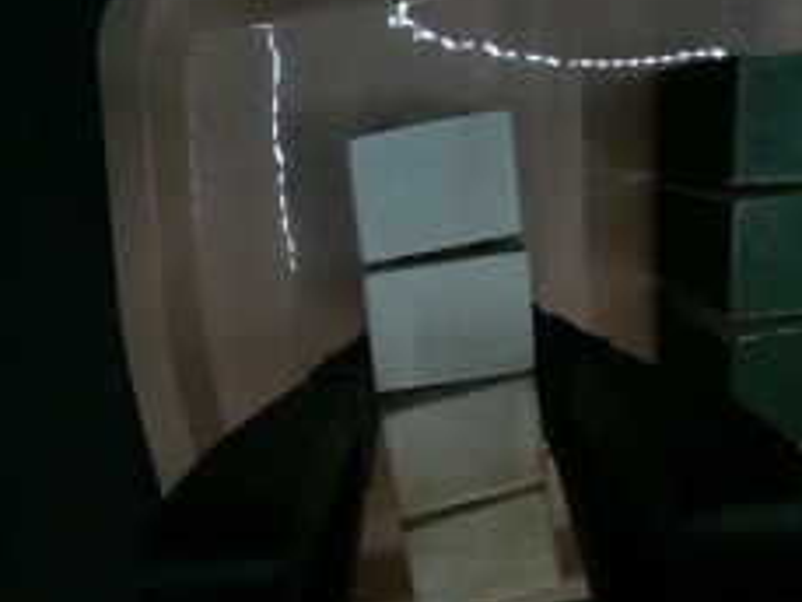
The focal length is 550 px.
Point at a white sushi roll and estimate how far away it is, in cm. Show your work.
Position in the image: (443, 278)
Edges: (368, 334), (527, 311)
Size in pixels = √((527 − 368)² + (334 − 311)²) = 161 px
Real size ≈ 3.4 cm
Distance from the camera = focal length × real size ÷ size in pixels = 550 × 3.4 ÷ 161 = 11.6 cm
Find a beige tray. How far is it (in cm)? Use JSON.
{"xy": [204, 190], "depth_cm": 14.8}
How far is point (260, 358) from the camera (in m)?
0.155
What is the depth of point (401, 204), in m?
0.112
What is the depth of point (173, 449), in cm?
15.0
